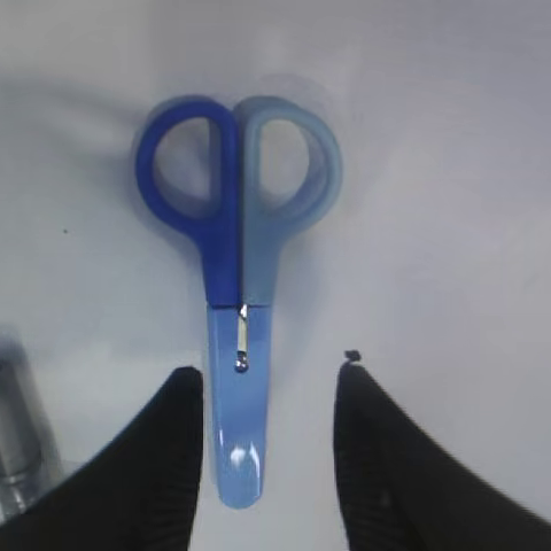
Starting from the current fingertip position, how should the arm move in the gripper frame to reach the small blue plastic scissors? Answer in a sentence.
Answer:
In gripper coordinates, the offset from the fingertips to the small blue plastic scissors is 0.4 in left, 0.4 in up and 1.6 in forward.
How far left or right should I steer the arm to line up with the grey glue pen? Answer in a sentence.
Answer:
Taken left-right from the claw, the grey glue pen is located 2.8 in left.
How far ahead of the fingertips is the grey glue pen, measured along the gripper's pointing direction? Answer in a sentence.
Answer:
The axial distance from the jaws to the grey glue pen is 1.0 in.
